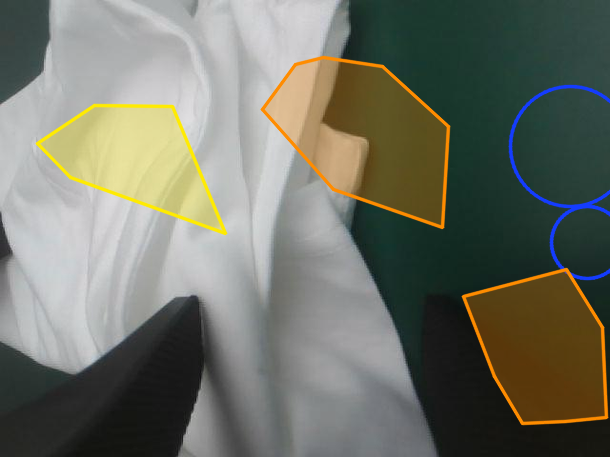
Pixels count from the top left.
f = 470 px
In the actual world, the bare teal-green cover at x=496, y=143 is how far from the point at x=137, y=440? 101 millimeters.
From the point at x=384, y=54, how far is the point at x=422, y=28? 13 millimeters.
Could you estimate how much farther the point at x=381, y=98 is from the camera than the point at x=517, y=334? 22 millimeters.
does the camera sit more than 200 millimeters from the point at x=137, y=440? Nope.
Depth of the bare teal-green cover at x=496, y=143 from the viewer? 117 millimeters.
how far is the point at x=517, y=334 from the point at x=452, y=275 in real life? 20 millimeters.
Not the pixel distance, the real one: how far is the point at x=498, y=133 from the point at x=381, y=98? 36 millimeters.
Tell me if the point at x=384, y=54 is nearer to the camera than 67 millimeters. Nope.
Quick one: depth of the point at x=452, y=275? 125 millimeters.
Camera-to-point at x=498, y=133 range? 117 millimeters.
